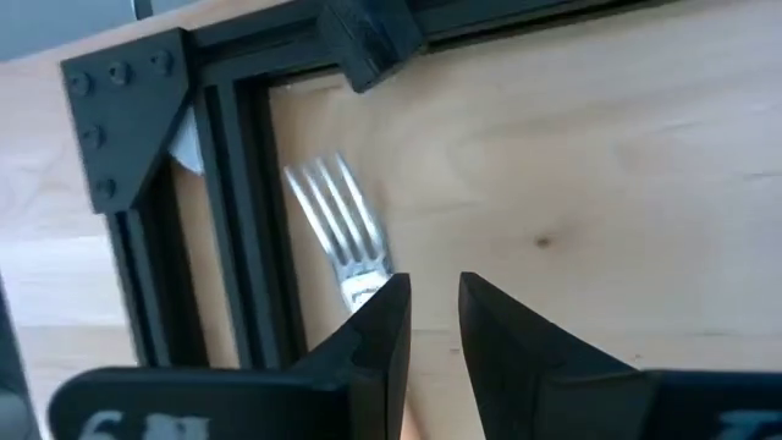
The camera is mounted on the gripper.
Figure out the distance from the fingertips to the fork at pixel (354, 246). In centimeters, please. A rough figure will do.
about 5 centimeters

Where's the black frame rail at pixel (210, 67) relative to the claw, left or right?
left

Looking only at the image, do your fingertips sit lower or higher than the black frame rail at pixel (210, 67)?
lower

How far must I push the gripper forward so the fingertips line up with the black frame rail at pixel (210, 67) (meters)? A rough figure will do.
about 0.05 meters

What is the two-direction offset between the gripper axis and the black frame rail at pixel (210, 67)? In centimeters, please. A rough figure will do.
left: 7 centimeters, up: 6 centimeters

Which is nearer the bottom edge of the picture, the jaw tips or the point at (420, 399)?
the point at (420, 399)

